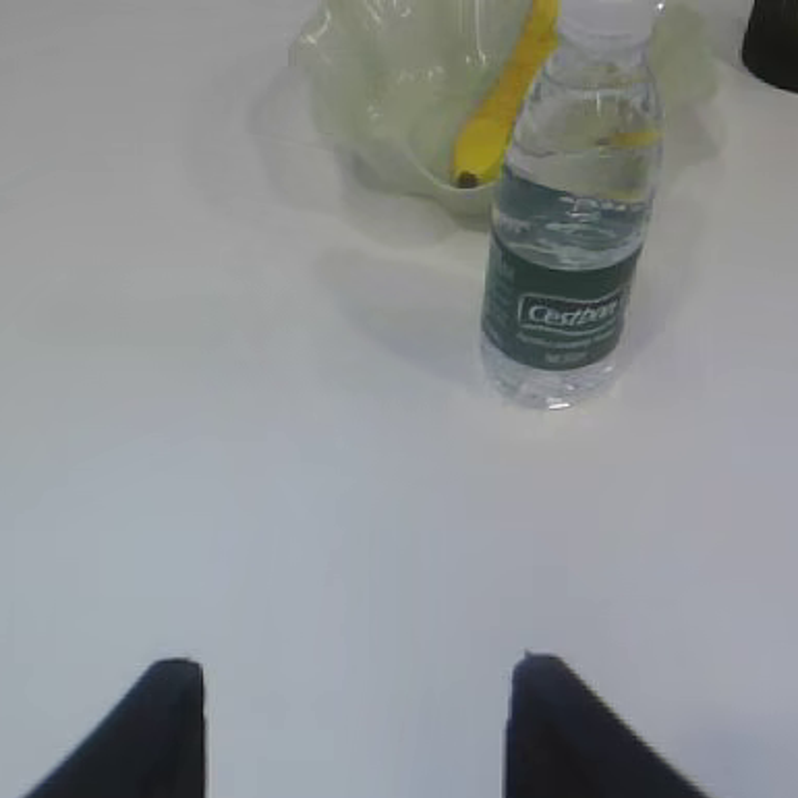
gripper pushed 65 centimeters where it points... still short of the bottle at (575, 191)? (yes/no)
No.
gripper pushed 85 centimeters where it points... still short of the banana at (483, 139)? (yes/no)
No.
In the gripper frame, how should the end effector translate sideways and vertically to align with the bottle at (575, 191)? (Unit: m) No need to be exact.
Right 0.08 meters, then up 0.03 meters.
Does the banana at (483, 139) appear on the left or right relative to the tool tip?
Right.
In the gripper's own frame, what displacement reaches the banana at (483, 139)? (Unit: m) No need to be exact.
Right 0.07 meters, then up 0.04 meters, then forward 0.43 meters.
